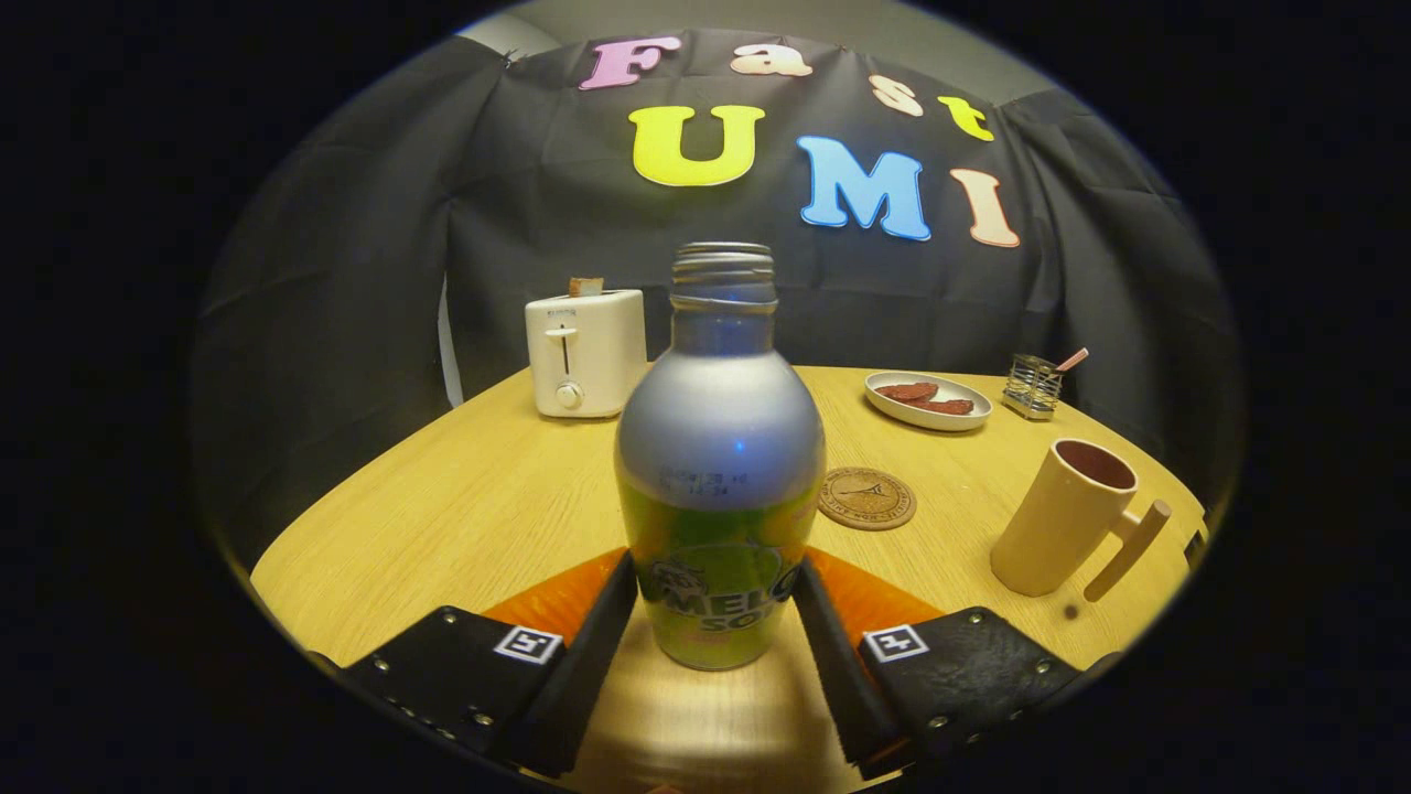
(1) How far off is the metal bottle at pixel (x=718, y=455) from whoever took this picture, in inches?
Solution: 3.3
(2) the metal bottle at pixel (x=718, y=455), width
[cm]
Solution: 5.6
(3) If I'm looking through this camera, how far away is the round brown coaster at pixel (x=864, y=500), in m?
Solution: 0.256
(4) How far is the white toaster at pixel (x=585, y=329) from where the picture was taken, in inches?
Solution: 13.7
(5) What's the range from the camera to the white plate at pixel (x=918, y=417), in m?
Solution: 0.375
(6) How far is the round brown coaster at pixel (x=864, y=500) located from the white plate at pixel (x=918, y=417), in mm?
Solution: 184
